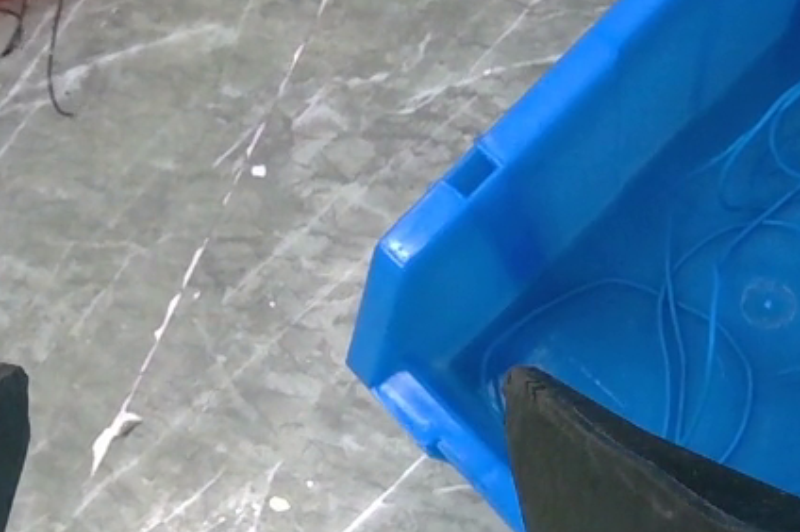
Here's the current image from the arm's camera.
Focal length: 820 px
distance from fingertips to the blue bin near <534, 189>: 4.8 inches
